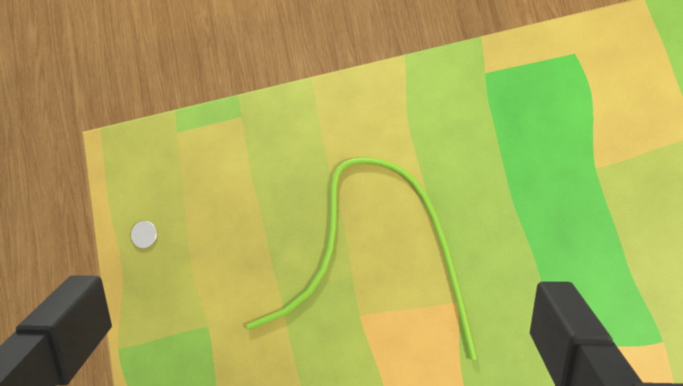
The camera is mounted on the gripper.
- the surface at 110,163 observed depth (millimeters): 377
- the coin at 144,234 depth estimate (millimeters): 364
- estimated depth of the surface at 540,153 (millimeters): 337
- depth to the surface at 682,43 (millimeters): 334
